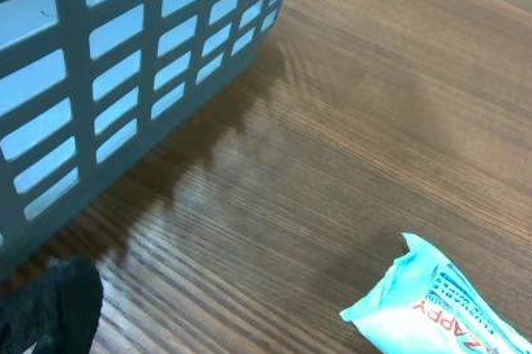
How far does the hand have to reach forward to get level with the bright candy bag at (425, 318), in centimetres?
6.2 centimetres.

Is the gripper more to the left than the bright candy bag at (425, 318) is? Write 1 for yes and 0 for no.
1

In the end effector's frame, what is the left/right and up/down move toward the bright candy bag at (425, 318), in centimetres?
4.8 centimetres right / 8.8 centimetres down.

